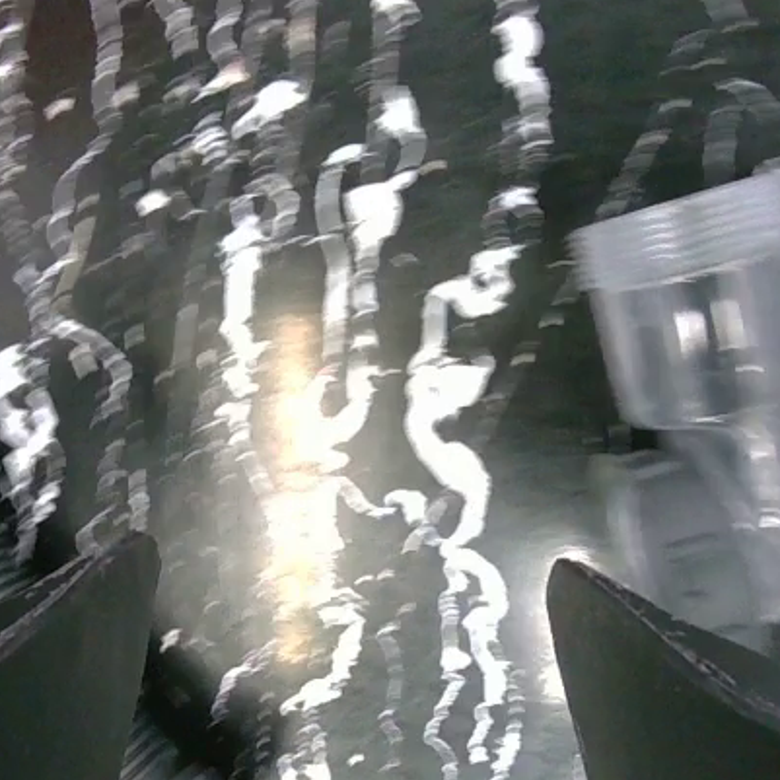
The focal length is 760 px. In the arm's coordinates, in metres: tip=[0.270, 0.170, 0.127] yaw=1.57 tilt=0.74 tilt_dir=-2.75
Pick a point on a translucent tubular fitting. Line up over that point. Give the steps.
Translucent tubular fitting: pixel (710, 290)
Where the gripper would land: (459, 462)
Error right in the image ≈ 0.069 m
Error up in the image ≈ 0.053 m
Image right, in the arm's axes = (cos(yaw), sin(yaw)) = (cos(1.57), sin(1.57)) = (0.001, 1.000)
Image up, in the arm's axes = (-sin(yaw), cos(yaw)) = (-1.000, 0.001)
Move = error right · image right + error up · image up = 0.069 · (0.001, 1.000) + 0.053 · (-1.000, 0.001) = (-0.053, 0.069) m
Target = tip + move = (0.270, 0.170) + (-0.053, 0.069) = (0.217, 0.239) m
Distance to move = √((-0.053)² + 0.069²) = 0.087 m
Lined up already (within 0.02 m)? 0.087 ≥ 0.02, so no
